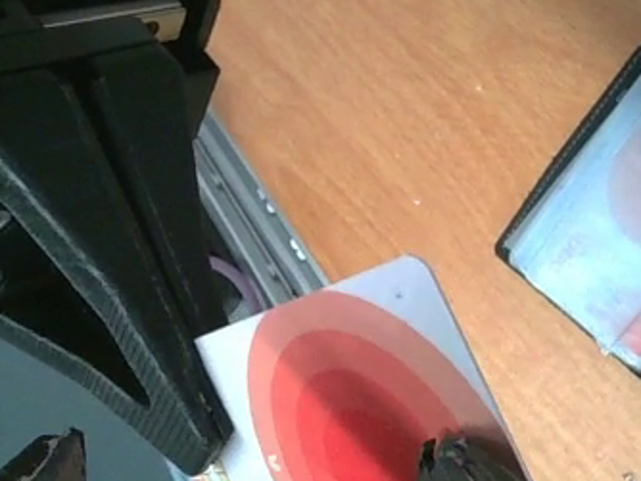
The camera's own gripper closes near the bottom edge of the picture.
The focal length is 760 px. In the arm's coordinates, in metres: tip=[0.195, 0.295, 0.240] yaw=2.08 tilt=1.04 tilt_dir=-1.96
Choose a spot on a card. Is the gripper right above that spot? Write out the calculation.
Card: pixel (336, 384)
Going straight down, the gripper lands at: (356, 466)
Gap right in the image ≈ 0.002 m
Gap up in the image ≈ 0.012 m
Image right, in the arm's axes = (cos(yaw), sin(yaw)) = (cos(2.08), sin(2.08)) = (-0.487, 0.873)
Image up, in the arm's axes = (-sin(yaw), cos(yaw)) = (-0.873, -0.487)
Move = gap right · image right + gap up · image up = 0.002 · (-0.487, 0.873) + 0.012 · (-0.873, -0.487) = (-0.011, -0.004) m
Goal = tip + move = (0.195, 0.295) + (-0.011, -0.004) = (0.184, 0.291) m
Distance to move = √((-0.011)² + (-0.004)²) = 0.012 m
Lined up (within 0.02 m)? 0.012 < 0.02, so yes
